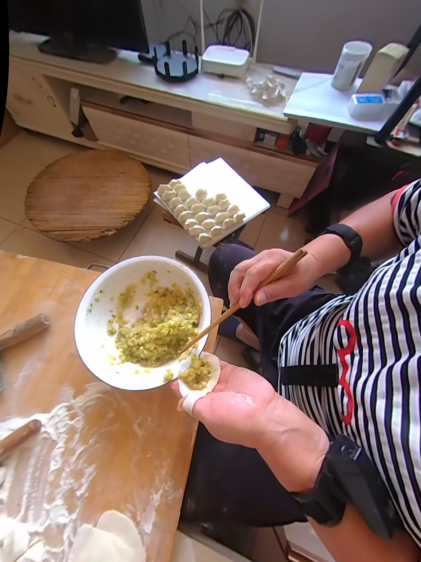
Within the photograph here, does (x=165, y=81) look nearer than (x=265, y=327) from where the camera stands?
No

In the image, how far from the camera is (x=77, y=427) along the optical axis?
345mm

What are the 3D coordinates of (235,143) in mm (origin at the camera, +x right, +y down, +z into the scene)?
(117, -646, 967)

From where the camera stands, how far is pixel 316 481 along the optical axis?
0.21 metres

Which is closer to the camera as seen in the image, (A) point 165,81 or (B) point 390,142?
(B) point 390,142

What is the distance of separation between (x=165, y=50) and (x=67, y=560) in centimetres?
154.6

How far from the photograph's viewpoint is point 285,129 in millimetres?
791

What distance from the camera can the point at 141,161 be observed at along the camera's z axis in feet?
3.86

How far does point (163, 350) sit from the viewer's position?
1.166ft

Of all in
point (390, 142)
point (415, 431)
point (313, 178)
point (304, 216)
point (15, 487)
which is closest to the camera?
point (415, 431)

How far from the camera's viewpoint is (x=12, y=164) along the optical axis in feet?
4.05

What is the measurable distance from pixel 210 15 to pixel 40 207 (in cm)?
154.3

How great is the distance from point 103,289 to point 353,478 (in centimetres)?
41.8

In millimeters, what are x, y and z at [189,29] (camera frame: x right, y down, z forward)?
(-122, -1451, 1182)

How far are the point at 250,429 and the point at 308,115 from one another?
0.93 metres

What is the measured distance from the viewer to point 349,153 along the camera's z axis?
764 mm

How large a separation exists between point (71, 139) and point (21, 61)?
12.95 inches

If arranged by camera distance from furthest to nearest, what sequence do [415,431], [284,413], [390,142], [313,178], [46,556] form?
[313,178] > [390,142] > [46,556] > [284,413] > [415,431]

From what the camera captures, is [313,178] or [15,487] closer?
[15,487]

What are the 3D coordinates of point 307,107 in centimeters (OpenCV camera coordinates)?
(34.6, -61.8, 72.8)

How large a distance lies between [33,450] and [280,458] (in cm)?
38.6

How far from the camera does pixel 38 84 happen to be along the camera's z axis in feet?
3.41

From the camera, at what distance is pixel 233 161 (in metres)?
0.98
